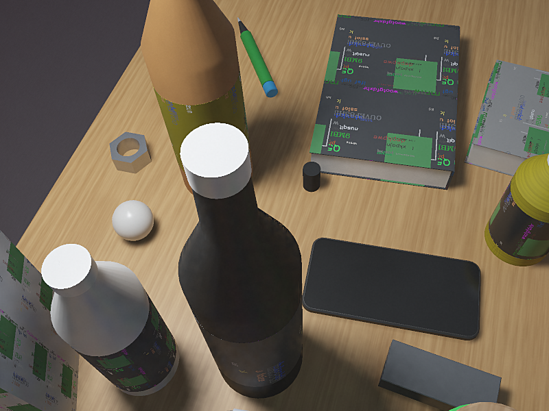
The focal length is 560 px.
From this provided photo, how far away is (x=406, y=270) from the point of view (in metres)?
0.531

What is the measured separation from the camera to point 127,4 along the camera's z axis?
2.133 metres

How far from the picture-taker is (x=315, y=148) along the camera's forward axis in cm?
57.9

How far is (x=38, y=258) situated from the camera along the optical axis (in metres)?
0.565

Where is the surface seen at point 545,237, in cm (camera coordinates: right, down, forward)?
(23.4, 2.8, 48.7)

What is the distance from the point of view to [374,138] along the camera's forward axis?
1.910ft

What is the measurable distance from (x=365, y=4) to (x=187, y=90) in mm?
390

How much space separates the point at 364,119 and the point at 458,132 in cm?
11.2

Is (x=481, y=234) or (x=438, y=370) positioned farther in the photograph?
(x=481, y=234)

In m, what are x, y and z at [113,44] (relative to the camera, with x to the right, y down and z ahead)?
(-0.577, -0.579, 2.021)

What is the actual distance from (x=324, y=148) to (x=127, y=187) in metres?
0.214

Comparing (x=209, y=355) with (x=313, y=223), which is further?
(x=313, y=223)

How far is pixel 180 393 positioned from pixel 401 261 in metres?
0.235

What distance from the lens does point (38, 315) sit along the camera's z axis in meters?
0.432

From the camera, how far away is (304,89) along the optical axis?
66.8cm

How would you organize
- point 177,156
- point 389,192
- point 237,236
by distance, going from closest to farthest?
point 237,236 → point 177,156 → point 389,192

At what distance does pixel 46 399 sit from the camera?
426 mm

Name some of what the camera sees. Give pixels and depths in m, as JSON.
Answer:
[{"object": "phone", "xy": [394, 288], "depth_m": 0.522}, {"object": "marker", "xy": [257, 61], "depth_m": 0.676}, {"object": "block", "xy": [436, 379], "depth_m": 0.463}, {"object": "cap", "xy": [311, 176], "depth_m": 0.567}]
